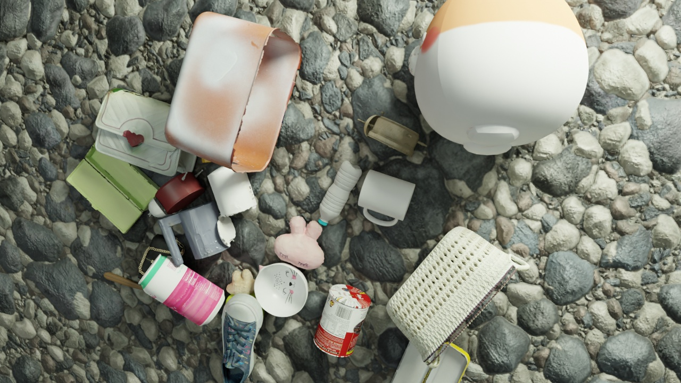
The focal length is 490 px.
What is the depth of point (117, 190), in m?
1.077
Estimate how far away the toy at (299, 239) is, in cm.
100.1
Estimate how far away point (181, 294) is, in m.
0.992
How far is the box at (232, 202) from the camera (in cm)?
101.1
